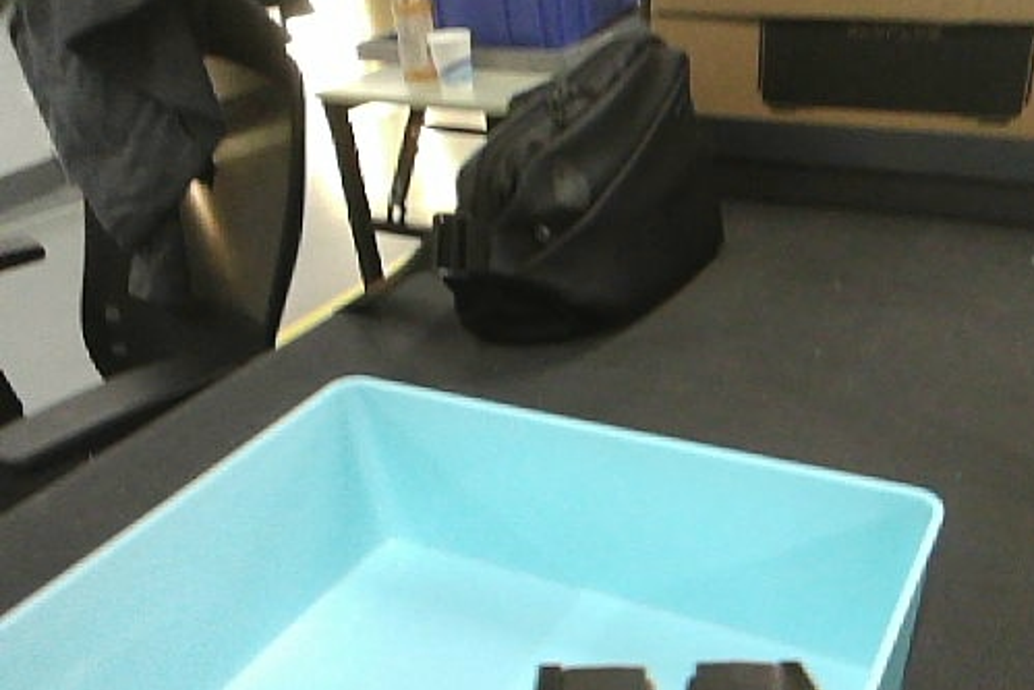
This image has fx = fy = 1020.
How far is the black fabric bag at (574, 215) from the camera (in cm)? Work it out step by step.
Physical size ≈ 19.6 cm
Endpoints: (546, 86), (599, 329)
Apparent size = √((599 − 546)² + (329 − 86)²) = 249 px
Distance = focal length × physical size / apparent size = 1020 × 19.6 / 249 = 80.3 cm
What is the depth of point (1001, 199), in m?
0.91
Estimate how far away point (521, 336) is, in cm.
77.5
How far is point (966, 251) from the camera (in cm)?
87.8
